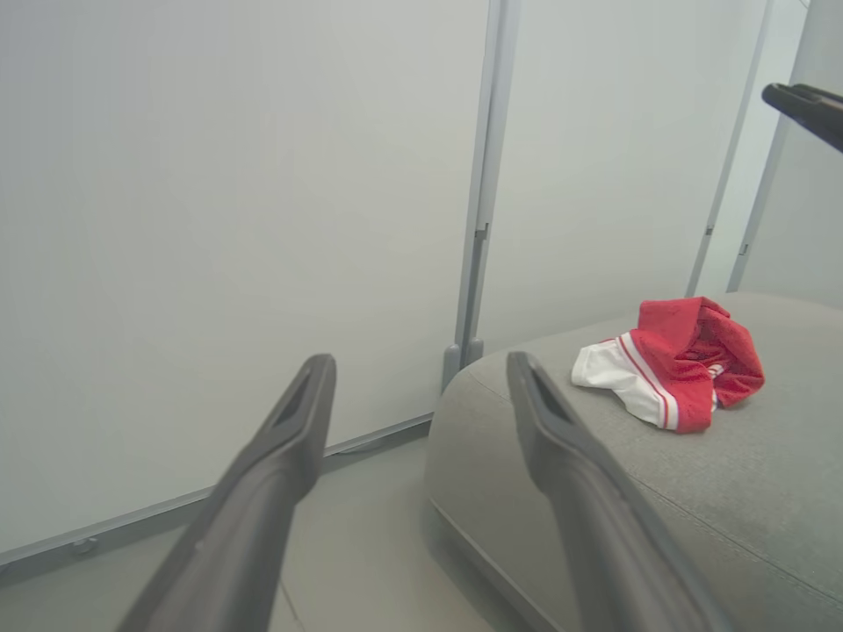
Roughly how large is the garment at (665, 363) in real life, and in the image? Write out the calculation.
True size ~ 13.3 cm
Endpoints: (637, 327), (710, 421)
Size in pixels = sqrt((710 - 637)**2 + (421 - 327)**2) = 119 px
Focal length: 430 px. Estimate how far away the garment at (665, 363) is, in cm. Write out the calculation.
Distance from the camera = focal length * true size / size in pixels = 430 * 13.3 / 119 = 48.1 cm
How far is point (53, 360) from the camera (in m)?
0.517
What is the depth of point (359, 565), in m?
0.668
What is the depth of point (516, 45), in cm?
81.0
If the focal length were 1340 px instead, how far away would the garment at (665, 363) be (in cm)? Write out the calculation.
Distance from the camera = focal length * true size / size in pixels = 1340 * 13.3 / 119 = 149.8 cm
